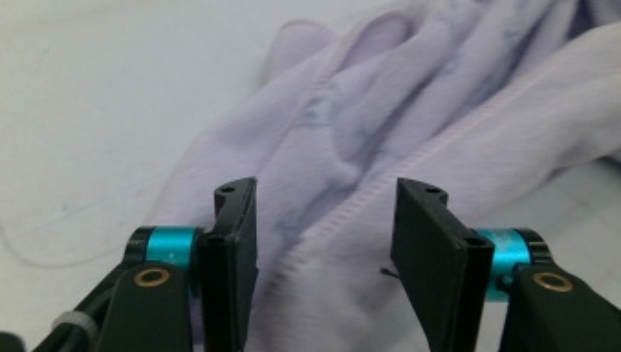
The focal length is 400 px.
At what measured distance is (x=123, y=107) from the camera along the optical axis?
7.22 inches

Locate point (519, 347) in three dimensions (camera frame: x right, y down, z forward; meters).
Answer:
(0.035, 0.029, 0.068)

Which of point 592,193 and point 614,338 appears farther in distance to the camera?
point 592,193

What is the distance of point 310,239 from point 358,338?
0.039 metres

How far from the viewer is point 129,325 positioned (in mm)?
55

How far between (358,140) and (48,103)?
149mm

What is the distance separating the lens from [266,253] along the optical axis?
11.3 cm

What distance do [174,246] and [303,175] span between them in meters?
0.052

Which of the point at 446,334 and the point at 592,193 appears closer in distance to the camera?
the point at 446,334

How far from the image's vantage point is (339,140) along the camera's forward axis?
0.132 m

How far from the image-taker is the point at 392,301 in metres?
0.116

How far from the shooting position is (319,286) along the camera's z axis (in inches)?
4.02

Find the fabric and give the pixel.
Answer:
[413, 129]

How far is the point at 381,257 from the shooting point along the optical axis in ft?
0.362

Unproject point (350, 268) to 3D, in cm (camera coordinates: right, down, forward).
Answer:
(1.0, 2.5, 10.5)

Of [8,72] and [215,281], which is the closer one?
[215,281]

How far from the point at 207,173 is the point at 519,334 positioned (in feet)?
0.281

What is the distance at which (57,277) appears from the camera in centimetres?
12.8
